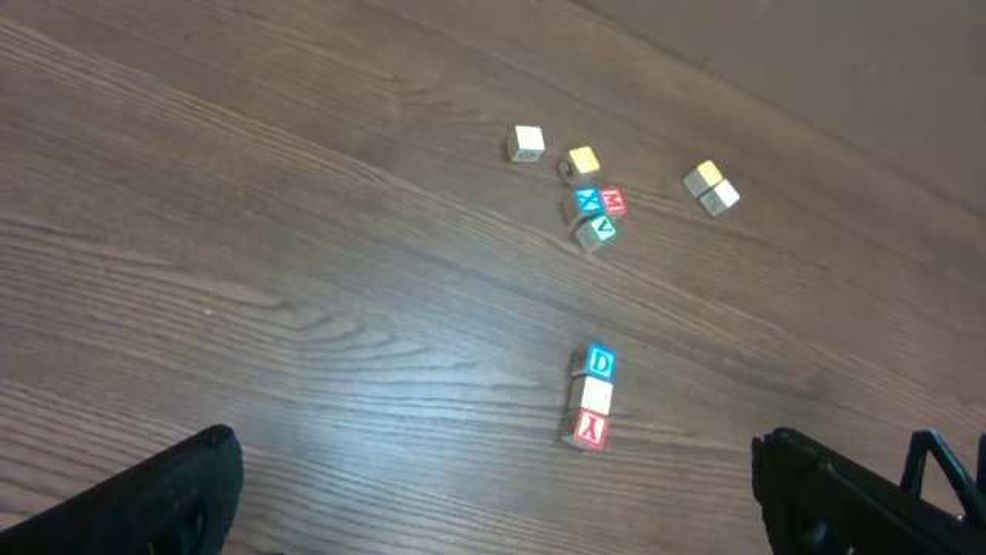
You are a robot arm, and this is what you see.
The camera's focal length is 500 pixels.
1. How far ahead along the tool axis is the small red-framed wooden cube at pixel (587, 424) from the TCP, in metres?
approx. 0.288 m
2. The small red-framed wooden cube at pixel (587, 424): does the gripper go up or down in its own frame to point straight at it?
down
